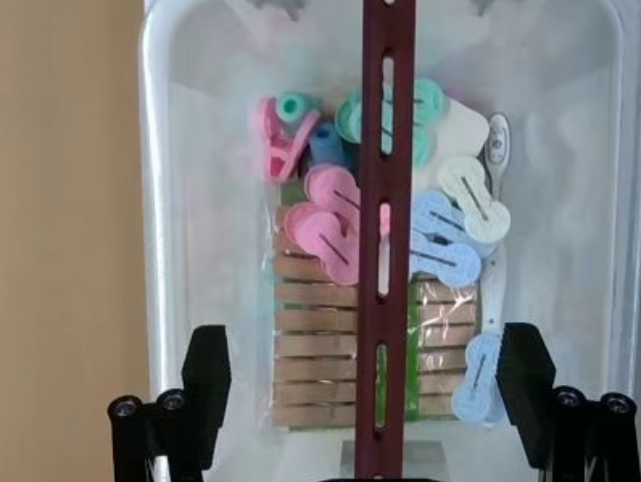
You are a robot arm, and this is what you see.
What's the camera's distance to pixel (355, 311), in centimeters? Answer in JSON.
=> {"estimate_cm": 37}
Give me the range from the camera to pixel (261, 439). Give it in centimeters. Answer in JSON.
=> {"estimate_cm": 38}
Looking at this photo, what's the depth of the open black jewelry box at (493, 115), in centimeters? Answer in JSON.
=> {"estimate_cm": null}
